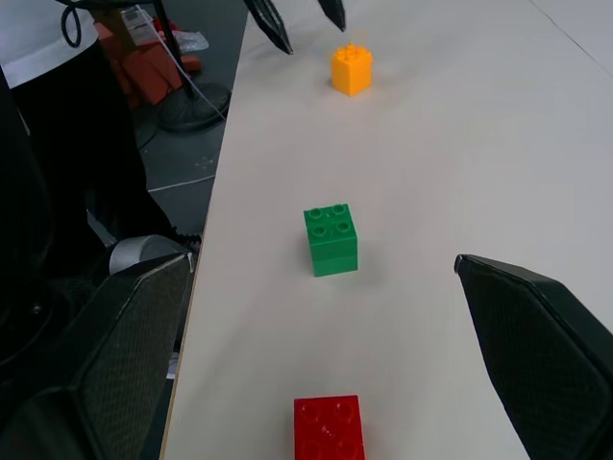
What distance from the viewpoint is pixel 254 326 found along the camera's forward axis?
239 mm

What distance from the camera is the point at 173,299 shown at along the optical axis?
90mm

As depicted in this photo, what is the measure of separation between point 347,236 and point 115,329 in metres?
0.18

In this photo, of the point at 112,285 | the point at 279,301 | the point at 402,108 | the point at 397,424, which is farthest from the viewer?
the point at 402,108

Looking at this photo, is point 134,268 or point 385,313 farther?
point 385,313

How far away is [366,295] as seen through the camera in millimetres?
244

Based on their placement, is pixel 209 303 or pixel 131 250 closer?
pixel 209 303

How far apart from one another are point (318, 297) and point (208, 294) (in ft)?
0.25

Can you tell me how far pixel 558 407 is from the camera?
2.51 inches

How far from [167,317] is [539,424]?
0.252 ft

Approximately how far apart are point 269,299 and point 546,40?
1.423 ft

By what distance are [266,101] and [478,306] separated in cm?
37.5

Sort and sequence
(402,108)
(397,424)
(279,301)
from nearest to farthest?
(397,424) < (279,301) < (402,108)

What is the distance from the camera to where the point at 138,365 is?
2.71 inches

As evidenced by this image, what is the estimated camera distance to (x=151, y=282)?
0.08 meters

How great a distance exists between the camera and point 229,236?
0.961ft

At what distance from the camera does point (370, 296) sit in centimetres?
24.3

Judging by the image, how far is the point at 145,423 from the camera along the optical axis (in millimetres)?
72

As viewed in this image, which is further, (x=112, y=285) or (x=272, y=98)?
(x=272, y=98)

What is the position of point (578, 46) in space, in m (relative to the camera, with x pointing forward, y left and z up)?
(0.413, -0.298, 0.201)

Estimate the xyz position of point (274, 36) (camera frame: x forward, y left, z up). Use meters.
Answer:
(0.395, 0.034, 0.204)

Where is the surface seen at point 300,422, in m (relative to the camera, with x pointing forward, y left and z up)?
(0.169, 0.003, -0.086)

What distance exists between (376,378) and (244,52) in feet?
1.49
